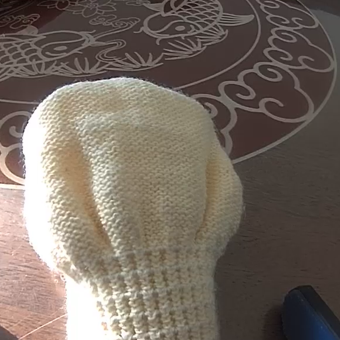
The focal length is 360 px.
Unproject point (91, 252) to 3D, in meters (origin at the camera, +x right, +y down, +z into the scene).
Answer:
(-0.018, 0.019, 0.081)

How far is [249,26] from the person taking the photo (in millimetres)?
231

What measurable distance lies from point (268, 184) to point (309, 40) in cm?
14.0

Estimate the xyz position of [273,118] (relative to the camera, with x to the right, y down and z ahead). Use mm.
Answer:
(52, -26, 174)

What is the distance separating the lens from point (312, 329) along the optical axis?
0.298 ft

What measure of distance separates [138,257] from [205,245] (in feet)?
0.058

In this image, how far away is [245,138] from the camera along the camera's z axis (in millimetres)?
163

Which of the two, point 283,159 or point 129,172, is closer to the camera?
point 129,172

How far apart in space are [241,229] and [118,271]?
0.213ft

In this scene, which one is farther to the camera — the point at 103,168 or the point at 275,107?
the point at 275,107

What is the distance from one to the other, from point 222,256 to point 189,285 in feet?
0.148

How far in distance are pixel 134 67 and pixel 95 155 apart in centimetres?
11.4

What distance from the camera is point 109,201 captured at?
84mm

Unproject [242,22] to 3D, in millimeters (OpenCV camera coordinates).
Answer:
(52, -103, 236)

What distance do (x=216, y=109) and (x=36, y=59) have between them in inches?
4.10

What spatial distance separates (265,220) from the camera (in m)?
0.137

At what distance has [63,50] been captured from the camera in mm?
196

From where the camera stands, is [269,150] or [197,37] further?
[197,37]

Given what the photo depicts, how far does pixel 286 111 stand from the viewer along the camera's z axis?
0.179m

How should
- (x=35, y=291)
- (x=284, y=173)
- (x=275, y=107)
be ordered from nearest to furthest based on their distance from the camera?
(x=35, y=291), (x=284, y=173), (x=275, y=107)

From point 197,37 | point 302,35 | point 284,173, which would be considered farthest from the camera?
point 302,35

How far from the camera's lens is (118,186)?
8.5 centimetres

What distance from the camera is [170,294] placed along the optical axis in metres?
0.081
